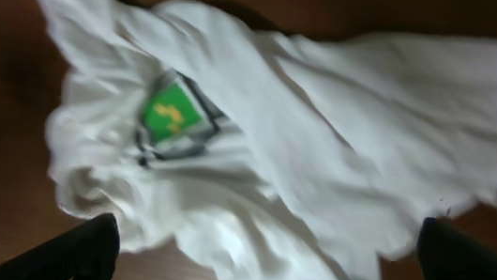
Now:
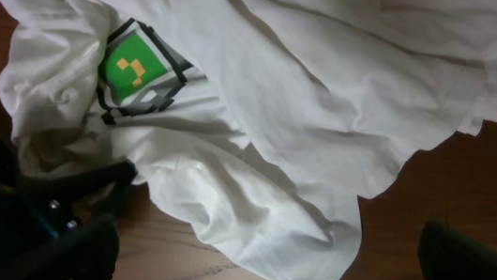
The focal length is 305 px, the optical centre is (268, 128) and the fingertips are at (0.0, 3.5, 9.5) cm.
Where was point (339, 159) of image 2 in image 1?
[360, 215]
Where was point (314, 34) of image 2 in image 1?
[344, 99]
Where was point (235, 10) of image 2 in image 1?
[273, 73]
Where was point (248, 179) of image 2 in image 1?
[274, 231]
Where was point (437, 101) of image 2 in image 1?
[455, 168]
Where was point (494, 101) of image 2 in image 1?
out of view
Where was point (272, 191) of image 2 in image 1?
[295, 243]
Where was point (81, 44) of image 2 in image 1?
[127, 91]
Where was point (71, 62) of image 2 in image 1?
[118, 107]
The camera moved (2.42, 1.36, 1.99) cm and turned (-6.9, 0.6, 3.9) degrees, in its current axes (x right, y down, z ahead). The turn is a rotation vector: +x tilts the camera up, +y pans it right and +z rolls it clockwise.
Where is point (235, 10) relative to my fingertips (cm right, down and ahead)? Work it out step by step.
Same point in image 1: (273, 73)
Lens distortion: small
Without the rotation = (273, 73) rotated by (6.9, -0.6, -3.9) degrees = (265, 34)
Parallax in x = 265 - 235 = 30 px
Pixels from centre = 265 - 268 = -3 px
Depth = (focal length × move right - pixels from centre × move ahead) / parallax = (305 × 2.42 - (-3) × 1.99) / 30 = (738.1 - (-5.97)) / 30 = 744.07 / 30 = 24.8 cm
Right of the camera = (x - centre x) × depth / focal length = (235 - 268) × 24.8 / 305 = -2.7 cm
Down from the camera = (y - centre y) × depth / focal length = (10 - 128) × 24.8 / 305 = -9.6 cm
From the fingertips = (right, down, depth) - fingertips = (-2.7, -9.6, 24.8) - (0.0, 3.5, 9.5) = (-2.7, -13.1, 15.3) cm
Between the fingers? no
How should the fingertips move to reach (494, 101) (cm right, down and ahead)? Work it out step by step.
Same point in image 1: out of view, so can't triangulate
Depth ≈ 25.4 cm
Right of the camera ≈ 19.1 cm
Down from the camera ≈ -2.2 cm
From the fingertips = (right, down, depth) - fingertips = (19.1, -2.2, 25.4) - (0.0, 3.5, 9.5) = (19.1, -5.7, 15.9) cm
Between the fingers? no
